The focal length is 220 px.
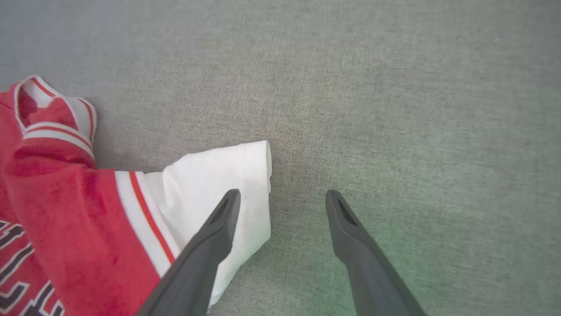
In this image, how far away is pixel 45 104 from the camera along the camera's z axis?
19.1cm

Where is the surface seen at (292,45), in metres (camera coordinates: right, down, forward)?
(0.008, -0.090, 0.150)

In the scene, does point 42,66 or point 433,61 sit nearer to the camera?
point 433,61

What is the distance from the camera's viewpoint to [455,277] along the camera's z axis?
4.22 inches

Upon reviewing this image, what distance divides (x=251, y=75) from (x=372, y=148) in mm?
95

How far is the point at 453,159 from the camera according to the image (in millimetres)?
116

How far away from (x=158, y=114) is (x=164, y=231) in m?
0.089

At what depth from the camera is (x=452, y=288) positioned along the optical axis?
10.7 centimetres

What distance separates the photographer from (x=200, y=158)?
12.6cm

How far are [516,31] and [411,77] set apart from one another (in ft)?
0.242

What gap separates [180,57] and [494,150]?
21.7 cm

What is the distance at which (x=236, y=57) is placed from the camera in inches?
6.17

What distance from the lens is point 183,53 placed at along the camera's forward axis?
0.168m

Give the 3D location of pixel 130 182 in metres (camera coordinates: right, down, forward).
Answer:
(-0.090, 0.004, 0.128)

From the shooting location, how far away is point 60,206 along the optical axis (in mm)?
120

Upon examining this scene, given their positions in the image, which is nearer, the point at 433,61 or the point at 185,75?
the point at 433,61

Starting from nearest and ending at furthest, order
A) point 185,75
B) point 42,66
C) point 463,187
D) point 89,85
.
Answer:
point 463,187 → point 185,75 → point 89,85 → point 42,66

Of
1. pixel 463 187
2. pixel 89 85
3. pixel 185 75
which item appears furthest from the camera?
pixel 89 85

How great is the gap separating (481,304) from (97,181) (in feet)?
0.714

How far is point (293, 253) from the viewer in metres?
0.125

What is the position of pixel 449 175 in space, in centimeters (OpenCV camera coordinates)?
(9.1, 0.0, 11.5)

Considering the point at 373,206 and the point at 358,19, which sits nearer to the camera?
the point at 373,206

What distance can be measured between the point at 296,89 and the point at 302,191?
0.221 ft
